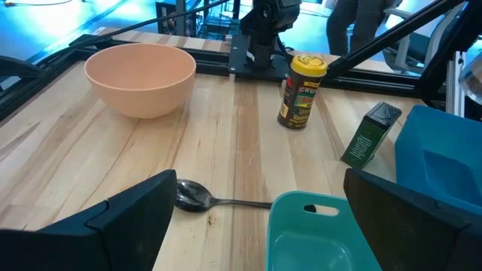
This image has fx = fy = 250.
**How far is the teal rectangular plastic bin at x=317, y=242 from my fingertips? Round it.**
18 cm away.

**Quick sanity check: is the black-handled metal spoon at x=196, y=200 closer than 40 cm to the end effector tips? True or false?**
True.

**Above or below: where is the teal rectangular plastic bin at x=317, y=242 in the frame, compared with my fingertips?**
In the frame, the teal rectangular plastic bin at x=317, y=242 is below the fingertips.

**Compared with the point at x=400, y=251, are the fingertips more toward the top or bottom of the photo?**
The fingertips are closer to the top edge than the point at x=400, y=251.

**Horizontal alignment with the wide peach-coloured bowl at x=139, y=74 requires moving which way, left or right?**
Going by the photo, left.

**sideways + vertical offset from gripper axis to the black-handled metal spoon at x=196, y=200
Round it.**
It's 6 cm left and 10 cm down.

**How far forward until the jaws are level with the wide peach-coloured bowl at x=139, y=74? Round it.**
Approx. 32 cm.

